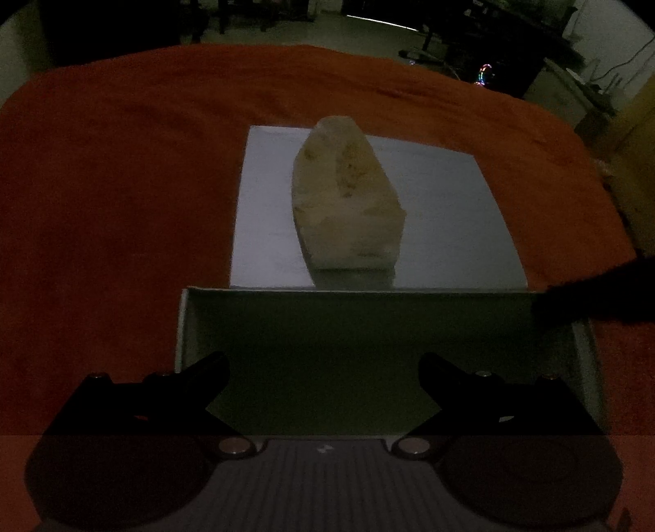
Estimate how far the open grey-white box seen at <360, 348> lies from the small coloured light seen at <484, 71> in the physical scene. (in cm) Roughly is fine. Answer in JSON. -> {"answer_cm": 141}
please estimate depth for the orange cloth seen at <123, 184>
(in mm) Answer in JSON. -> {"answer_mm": 342}
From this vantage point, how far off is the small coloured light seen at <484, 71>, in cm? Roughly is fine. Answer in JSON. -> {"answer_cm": 102}
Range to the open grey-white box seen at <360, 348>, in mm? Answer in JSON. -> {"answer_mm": 265}
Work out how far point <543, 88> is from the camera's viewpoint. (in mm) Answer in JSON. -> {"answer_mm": 826}
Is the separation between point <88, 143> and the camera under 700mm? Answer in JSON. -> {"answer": true}
